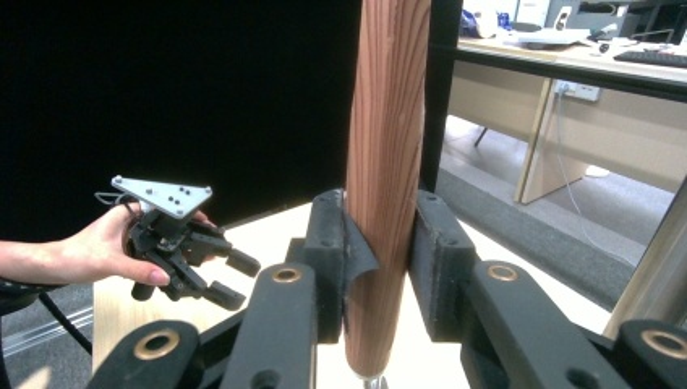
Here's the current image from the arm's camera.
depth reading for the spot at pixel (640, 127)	4.6 feet
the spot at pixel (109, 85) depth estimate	3.1 feet
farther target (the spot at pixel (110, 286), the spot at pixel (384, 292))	The spot at pixel (110, 286)
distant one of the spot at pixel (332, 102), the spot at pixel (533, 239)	The spot at pixel (533, 239)
